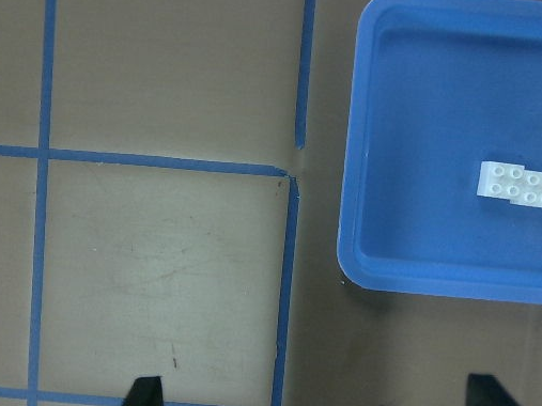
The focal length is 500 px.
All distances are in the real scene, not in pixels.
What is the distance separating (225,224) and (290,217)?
6.3cm

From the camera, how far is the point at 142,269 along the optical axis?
0.48 meters

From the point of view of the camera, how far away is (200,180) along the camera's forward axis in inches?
18.74

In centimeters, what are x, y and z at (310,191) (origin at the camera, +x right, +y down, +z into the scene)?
(3.8, -1.1, 47.4)

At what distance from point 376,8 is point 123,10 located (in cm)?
23.2

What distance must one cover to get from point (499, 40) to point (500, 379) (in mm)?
327

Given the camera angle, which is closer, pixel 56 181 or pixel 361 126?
pixel 361 126

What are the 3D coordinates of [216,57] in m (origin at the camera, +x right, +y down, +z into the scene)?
(-0.051, -0.137, 0.466)

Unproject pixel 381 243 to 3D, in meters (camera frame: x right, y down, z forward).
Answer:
(0.106, 0.039, 0.475)

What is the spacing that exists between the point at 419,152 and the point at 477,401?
0.36 meters

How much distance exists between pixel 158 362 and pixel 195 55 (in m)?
0.30

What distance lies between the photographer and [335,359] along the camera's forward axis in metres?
0.49

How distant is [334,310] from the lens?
483 mm

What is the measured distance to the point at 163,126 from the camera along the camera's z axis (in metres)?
0.47

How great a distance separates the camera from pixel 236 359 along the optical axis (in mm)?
489

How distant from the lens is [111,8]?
465 millimetres

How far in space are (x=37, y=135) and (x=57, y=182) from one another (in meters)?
0.05

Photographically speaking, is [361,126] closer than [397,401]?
Yes

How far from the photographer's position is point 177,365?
1.612ft

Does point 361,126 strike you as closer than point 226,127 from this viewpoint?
Yes

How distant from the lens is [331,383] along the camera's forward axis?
489 millimetres
